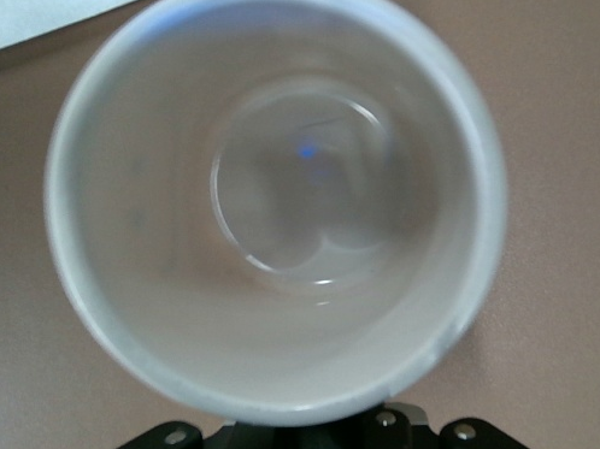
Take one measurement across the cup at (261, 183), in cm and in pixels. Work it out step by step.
Actual size: about 11.5 cm
Edges: (113, 35), (438, 360)
Size in the image = sqrt((438 - 113)^2 + (360 - 35)^2) = 460 px
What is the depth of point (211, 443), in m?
0.12
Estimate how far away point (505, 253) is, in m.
0.18
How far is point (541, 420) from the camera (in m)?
0.19
